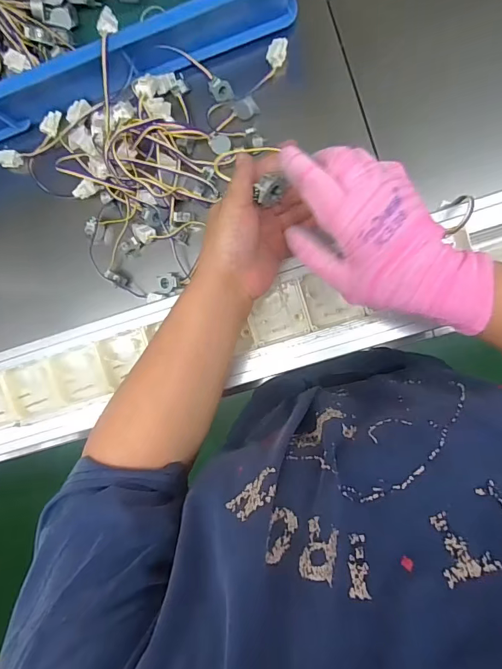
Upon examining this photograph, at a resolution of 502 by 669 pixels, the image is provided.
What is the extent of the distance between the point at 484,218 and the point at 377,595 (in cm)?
43.4

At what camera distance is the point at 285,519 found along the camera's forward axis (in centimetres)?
23.4

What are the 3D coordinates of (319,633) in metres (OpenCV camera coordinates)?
(0.030, 0.132, 0.187)

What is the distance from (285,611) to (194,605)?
44 millimetres

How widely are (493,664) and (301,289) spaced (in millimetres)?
276

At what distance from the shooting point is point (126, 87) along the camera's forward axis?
1.621 ft

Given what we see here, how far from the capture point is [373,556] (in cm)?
21.6

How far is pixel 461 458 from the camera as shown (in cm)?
23.4

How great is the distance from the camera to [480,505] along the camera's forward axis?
214 millimetres

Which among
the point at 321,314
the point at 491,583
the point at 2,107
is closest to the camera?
the point at 491,583

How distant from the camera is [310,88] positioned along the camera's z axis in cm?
53.2

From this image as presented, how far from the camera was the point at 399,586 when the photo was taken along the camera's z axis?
0.665 feet

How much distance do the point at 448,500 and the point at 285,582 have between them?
0.311ft

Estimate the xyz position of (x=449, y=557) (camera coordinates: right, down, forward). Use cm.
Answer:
(9.6, 10.8, 20.6)

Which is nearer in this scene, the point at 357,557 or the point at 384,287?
the point at 357,557

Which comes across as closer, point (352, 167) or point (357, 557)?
point (357, 557)

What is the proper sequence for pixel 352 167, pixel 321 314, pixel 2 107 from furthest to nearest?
pixel 2 107, pixel 321 314, pixel 352 167

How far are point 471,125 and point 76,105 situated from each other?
1.739 feet

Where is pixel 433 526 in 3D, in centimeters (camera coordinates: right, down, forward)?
(9.4, 9.9, 21.9)

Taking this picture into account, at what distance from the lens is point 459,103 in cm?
59.0

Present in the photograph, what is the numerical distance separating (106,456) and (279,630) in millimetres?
179

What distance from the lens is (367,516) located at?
23.3 cm

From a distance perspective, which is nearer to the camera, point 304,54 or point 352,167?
point 352,167
